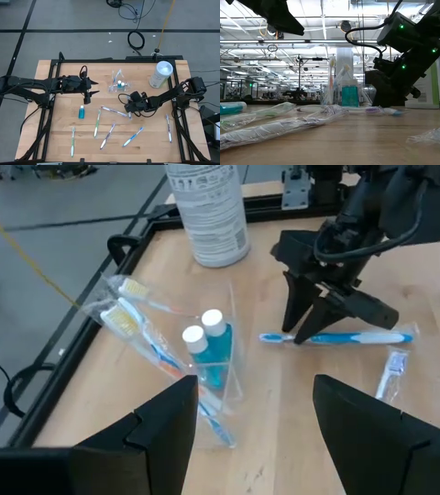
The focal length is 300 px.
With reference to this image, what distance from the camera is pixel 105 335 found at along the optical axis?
1.552ft

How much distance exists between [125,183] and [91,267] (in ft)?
5.00

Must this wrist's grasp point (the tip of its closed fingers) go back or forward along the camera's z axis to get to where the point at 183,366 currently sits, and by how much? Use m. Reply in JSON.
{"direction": "forward", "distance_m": 0.190}

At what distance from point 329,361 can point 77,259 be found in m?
2.48

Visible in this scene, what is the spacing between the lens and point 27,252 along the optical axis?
2676mm

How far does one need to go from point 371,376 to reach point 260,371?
0.13 m

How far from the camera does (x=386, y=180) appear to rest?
0.25 m

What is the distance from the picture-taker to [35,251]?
264.8 centimetres

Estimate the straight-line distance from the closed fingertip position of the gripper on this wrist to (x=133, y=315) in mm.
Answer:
189

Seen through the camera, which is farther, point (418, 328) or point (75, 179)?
point (75, 179)

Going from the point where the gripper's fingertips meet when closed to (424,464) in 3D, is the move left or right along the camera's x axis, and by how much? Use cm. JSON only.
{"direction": "right", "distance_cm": 2.5}

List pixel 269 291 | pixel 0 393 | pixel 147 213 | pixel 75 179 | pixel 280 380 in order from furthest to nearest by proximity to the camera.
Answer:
pixel 75 179, pixel 147 213, pixel 0 393, pixel 269 291, pixel 280 380

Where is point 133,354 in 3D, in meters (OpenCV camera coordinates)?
(-0.123, 0.035, 0.431)

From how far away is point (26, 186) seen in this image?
12.975ft

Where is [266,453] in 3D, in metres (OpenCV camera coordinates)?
(0.048, 0.127, 0.302)

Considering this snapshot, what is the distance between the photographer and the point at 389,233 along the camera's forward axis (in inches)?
9.59

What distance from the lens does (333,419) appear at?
0.09 meters

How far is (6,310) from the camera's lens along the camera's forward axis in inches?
84.19

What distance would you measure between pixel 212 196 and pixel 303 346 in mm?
249

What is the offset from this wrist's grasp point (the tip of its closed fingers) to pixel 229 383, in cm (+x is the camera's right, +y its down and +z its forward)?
(-0.1, 4.6, 25.5)

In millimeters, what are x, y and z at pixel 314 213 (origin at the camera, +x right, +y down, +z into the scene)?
(181, -222, 561)

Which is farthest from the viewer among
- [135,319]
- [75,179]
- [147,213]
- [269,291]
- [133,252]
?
[75,179]

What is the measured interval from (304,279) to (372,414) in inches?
12.20

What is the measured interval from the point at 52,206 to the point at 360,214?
149.47 inches

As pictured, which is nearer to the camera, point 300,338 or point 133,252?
point 300,338

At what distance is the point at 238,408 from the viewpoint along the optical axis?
34.2 cm

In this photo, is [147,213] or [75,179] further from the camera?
[75,179]
